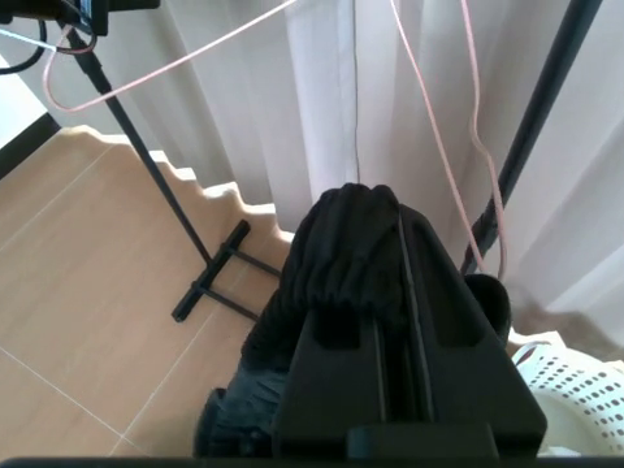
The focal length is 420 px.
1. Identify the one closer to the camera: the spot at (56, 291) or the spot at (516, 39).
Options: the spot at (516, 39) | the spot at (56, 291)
the spot at (516, 39)
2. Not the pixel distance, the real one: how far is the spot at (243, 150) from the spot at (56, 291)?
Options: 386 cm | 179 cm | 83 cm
83 cm
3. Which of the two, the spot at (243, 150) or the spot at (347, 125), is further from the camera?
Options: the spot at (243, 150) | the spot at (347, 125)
the spot at (243, 150)
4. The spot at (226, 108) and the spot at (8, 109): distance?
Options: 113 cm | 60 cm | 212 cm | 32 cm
113 cm
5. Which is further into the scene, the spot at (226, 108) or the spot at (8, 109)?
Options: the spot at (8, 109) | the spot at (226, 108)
the spot at (8, 109)
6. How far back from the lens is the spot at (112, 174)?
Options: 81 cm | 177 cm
177 cm
